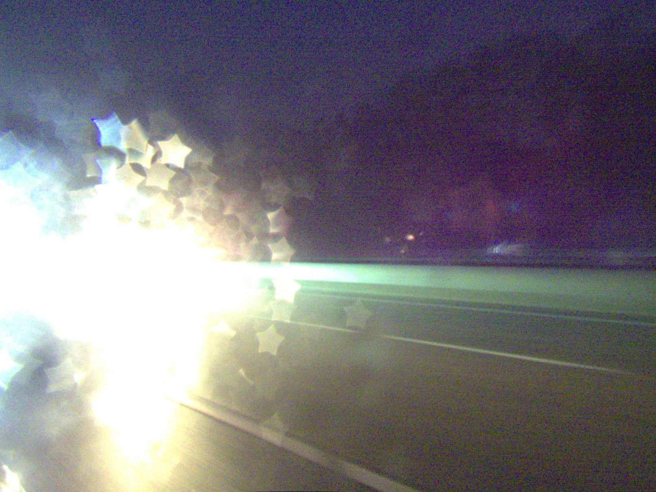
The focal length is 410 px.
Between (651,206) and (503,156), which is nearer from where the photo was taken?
(651,206)

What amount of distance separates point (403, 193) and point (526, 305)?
46.5 m

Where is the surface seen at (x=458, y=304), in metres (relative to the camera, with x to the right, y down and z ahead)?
(3.49, 1.52, 11.24)

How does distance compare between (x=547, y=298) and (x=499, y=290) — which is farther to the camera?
(x=499, y=290)

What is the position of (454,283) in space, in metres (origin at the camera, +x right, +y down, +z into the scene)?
(3.49, 1.00, 11.53)

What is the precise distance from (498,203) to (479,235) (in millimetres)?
3730

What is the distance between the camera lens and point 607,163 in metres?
45.6

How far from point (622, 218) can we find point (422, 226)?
16.6m

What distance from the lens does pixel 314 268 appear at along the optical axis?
14.7 metres

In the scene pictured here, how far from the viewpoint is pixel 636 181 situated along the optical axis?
39.1 meters

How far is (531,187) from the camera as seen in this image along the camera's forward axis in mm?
38662

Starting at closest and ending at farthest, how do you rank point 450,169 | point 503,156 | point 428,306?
point 428,306
point 503,156
point 450,169

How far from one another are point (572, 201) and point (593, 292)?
31.1 m

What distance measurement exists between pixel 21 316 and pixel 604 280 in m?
13.3

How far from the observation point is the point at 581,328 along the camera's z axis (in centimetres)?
746

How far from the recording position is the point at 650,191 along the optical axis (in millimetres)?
31943

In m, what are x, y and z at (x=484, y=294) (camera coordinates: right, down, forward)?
(4.07, 1.22, 10.96)

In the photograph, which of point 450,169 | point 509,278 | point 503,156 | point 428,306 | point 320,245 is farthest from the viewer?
point 450,169

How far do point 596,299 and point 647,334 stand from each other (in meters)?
2.78

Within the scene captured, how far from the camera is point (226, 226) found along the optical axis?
222ft

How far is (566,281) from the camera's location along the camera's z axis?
9906mm

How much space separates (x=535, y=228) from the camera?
35754 millimetres
